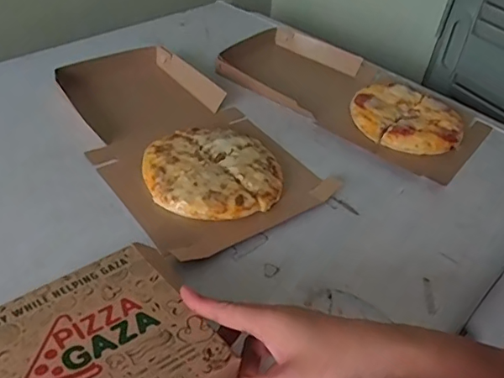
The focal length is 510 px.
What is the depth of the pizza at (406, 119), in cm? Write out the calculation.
Edge pixels: (352, 98), (460, 143)
Actual size ≈ 15.5 cm
Size in the image = √((460 − 352)² + (143 − 98)²) = 117 px
Depth = focal length × actual size / size in the image = 510 × 15.5 / 117 = 67.6 cm
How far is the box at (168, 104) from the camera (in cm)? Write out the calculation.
Edge pixels: (59, 68), (268, 229)
Actual size ≈ 31.4 cm
Size in the image = √((268 − 59)² + (229 − 68)²) = 264 px
Depth = focal length × actual size / size in the image = 510 × 31.4 / 264 = 60.7 cm
